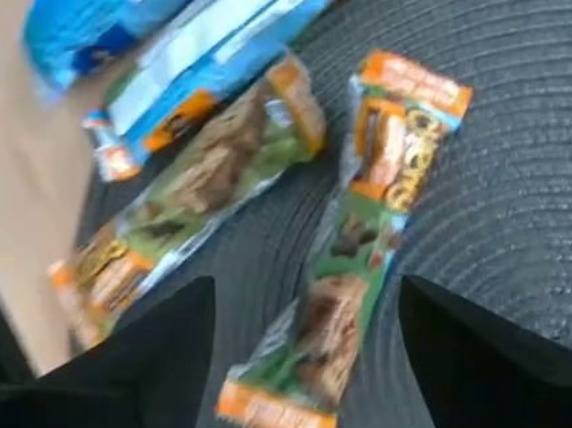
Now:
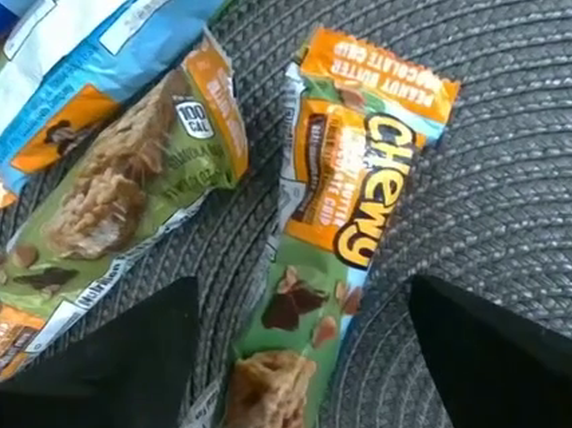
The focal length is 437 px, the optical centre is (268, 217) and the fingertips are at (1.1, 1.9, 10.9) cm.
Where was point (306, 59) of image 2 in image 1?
[365, 70]
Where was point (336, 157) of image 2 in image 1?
[385, 137]
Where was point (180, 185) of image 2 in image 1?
[269, 159]
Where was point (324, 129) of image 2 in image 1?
[377, 118]
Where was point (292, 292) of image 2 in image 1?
[353, 230]
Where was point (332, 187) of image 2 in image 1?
[382, 158]
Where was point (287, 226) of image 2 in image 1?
[350, 186]
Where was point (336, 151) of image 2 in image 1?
[386, 133]
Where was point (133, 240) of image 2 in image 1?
[229, 201]
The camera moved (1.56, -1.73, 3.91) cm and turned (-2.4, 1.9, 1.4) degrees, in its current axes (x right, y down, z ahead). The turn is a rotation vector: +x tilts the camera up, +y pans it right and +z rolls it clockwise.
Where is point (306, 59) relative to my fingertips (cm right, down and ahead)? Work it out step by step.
Match in image 1: (365, 70)
Lens distortion: small
Corrected for the turn = (365, 70) rotated by (2.4, -1.9, -1.4) degrees = (347, 48)
Parallax in x = 347 - 306 = 41 px
Pixels from centre = 347 - 268 = 79 px
Depth = (focal length × move right - pixels from centre × move ahead) / parallax = (437 × 1.56 - 79 × 3.91) / 41 = (681.72 - 308.89) / 41 = 372.83 / 41 = 9.1 cm
Right of the camera = (x - centre x) × depth / focal length = (306 - 268) × 9.1 / 437 = 0.8 cm
Down from the camera = (y - centre y) × depth / focal length = (59 - 217) × 9.1 / 437 = -3.3 cm
From the fingertips = (right, down, depth) - fingertips = (0.8, -3.3, 9.1) - (1.1, 1.9, 10.9) = (-0.3, -5.2, -1.8) cm
Between the fingers? no
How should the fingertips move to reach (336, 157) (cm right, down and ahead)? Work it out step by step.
Match in image 1: (385, 137)
Lens distortion: small
Corrected for the turn = (385, 137) rotated by (2.4, -1.9, -1.4) degrees = (368, 116)
Parallax in y = 116 - 157 = -41 px
Pixels from centre = 116 - 217 = -101 px
Depth = (focal length × move down - pixels from centre × move ahead) / parallax = (437 × (-1.73) - (-101) × 3.91) / (-41) = (-756.01 - (-394.91)) / (-41) = -361.1 / (-41) = 8.8 cm
Right of the camera = (x - centre x) × depth / focal length = (336 - 268) × 8.8 / 437 = 1.4 cm
Down from the camera = (y - centre y) × depth / focal length = (157 - 217) × 8.8 / 437 = -1.2 cm
From the fingertips = (right, down, depth) - fingertips = (1.4, -1.2, 8.8) - (1.1, 1.9, 10.9) = (0.3, -3.1, -2.1) cm
Between the fingers? no
